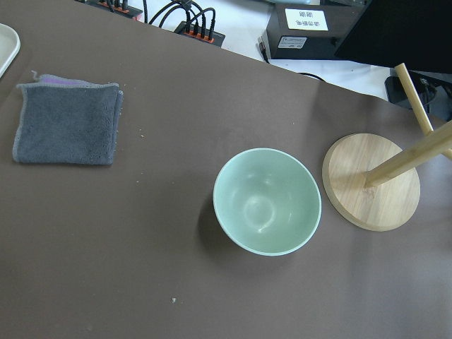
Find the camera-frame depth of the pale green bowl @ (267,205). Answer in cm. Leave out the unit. 44.0
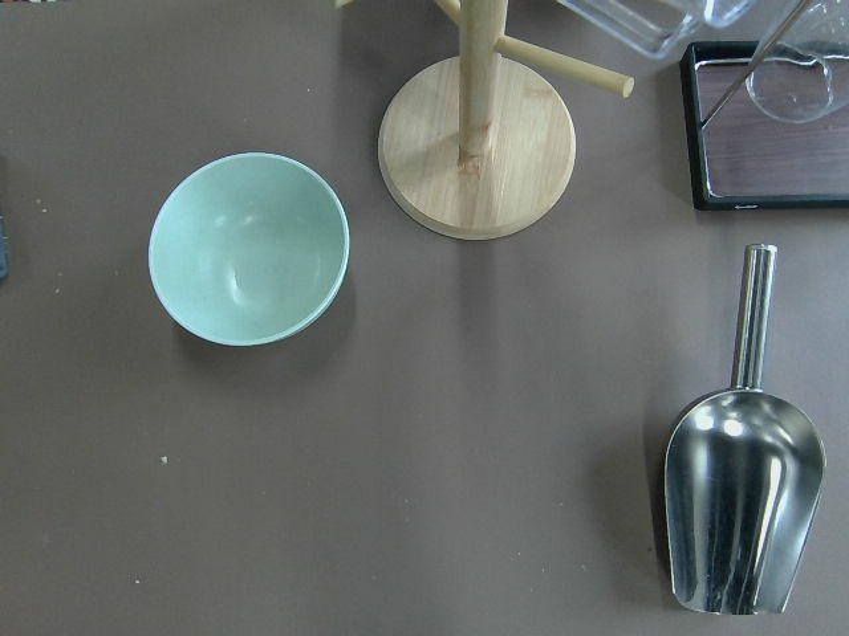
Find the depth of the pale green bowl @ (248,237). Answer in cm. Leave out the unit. 45.4
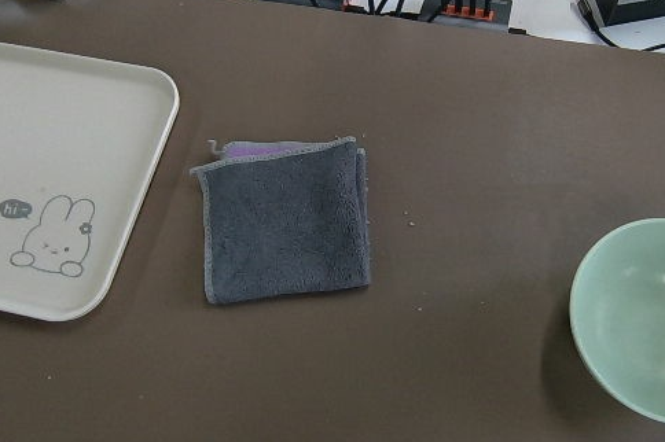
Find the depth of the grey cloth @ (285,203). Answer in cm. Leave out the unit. 49.7
